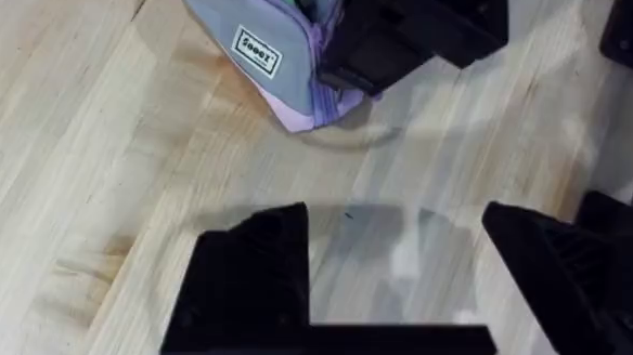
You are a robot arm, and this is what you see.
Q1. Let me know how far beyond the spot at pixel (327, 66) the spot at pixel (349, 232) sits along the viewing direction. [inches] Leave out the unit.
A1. 3.0

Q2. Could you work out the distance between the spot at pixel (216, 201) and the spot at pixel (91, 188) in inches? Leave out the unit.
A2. 3.9

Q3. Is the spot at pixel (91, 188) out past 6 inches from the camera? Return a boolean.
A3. True

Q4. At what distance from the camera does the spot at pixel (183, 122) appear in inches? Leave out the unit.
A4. 12.7

